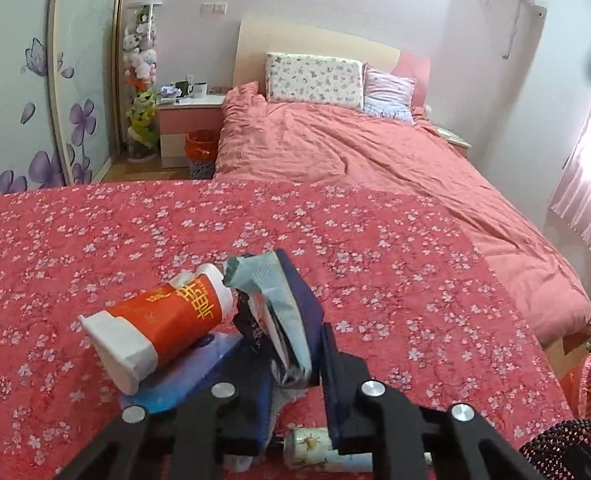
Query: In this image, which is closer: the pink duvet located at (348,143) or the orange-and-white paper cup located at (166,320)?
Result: The orange-and-white paper cup
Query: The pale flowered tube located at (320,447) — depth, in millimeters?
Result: Approx. 119 mm
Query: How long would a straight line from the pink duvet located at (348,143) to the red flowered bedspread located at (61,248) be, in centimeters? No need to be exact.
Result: Approx. 126 cm
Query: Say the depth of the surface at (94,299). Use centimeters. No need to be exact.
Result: Approx. 18 cm
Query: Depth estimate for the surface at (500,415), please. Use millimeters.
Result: Approx. 156 mm
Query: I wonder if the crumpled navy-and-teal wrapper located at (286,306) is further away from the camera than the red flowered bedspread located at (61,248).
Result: No
